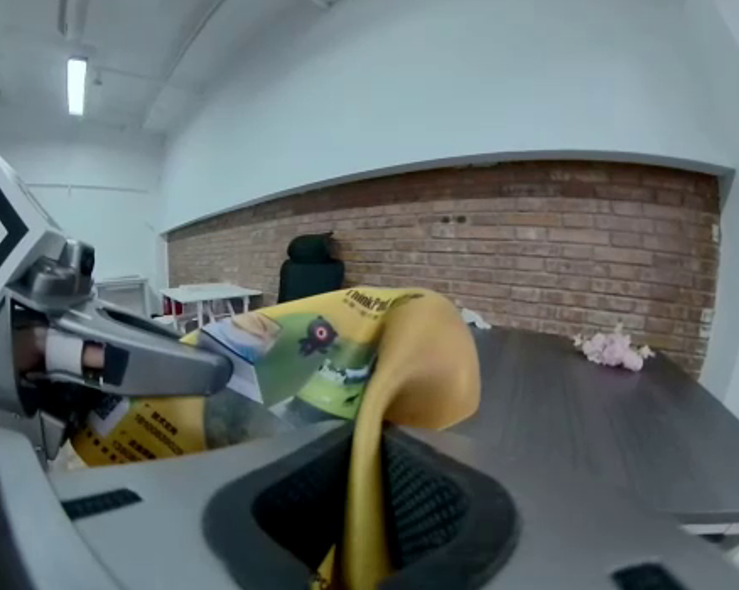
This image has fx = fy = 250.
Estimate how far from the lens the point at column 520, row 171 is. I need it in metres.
0.864 m.
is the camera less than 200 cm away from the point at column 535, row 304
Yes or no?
Yes.
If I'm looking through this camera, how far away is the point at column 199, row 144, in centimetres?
216.0 cm.
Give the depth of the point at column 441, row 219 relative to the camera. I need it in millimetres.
1071 mm.
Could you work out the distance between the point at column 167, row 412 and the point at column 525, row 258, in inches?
42.7 in.
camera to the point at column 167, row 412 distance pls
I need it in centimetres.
12.7 cm.
